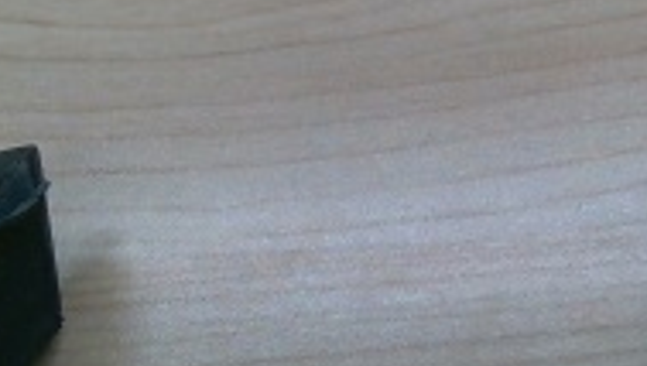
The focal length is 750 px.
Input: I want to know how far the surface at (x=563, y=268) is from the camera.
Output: 10.1 cm from the camera.
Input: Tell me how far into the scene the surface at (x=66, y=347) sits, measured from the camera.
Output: 9.8 cm.
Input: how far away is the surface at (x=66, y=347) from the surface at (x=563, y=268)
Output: About 6.7 cm.
